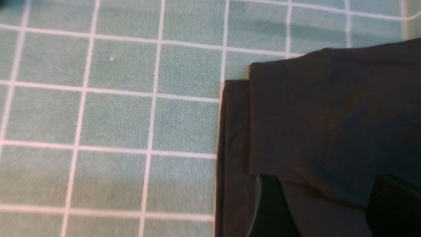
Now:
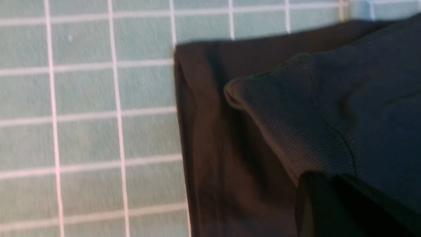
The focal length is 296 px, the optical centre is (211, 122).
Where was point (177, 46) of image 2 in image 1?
[224, 84]
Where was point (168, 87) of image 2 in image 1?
[208, 127]
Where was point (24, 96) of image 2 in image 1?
[50, 113]
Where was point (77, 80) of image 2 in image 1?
[110, 105]
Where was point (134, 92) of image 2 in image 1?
[169, 127]
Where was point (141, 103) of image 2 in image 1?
[175, 140]
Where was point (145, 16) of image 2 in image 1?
[196, 48]
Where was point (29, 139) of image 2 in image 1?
[44, 162]
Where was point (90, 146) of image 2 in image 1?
[109, 181]
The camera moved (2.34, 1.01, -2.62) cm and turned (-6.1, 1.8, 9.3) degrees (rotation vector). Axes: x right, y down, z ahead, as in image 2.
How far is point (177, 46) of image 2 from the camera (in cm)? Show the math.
Same point in image 1: (224, 84)
Lens distortion: small
Without the rotation = (224, 84) rotated by (6.1, -1.8, -9.3) degrees = (206, 51)
Disparity in x = 206 - 177 = 29 px
Pixels from centre = 206 - 211 = -5 px
Depth = (focal length · move right - pixels from centre · move ahead) / disparity = (296 · 2.34 - (-5) · (-2.62)) / 29 = (692.64 - 13.1) / 29 = 679.54 / 29 = 23.4 cm
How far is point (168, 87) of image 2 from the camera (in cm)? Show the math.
Same point in image 1: (208, 127)
Lens distortion: small
Without the rotation = (208, 127) rotated by (6.1, -1.8, -9.3) degrees = (197, 97)
Disparity in x = 197 - 168 = 29 px
Pixels from centre = 197 - 211 = -14 px
Depth = (focal length · move right - pixels from centre · move ahead) / disparity = (296 · 2.34 - (-14) · (-2.62)) / 29 = (692.64 - 36.68) / 29 = 655.96 / 29 = 22.6 cm
